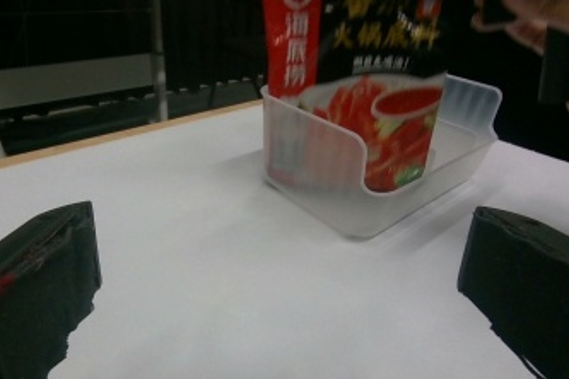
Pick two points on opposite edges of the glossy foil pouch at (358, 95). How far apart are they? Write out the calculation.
Actual span ≈ 13.2 cm
Edges: (274, 95), (439, 95)
Span in the image = 439 - 274 = 165 px
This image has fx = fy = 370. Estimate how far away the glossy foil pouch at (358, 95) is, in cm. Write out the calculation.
Depth = focal length · actual span / span in the image = 370 · 13.2 / 165 = 29.6 cm
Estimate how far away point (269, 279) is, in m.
0.27
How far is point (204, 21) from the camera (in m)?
2.39
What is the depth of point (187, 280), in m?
0.26
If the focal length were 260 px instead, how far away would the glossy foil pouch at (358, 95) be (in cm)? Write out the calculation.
Depth = focal length · actual span / span in the image = 260 · 13.2 / 165 = 20.8 cm
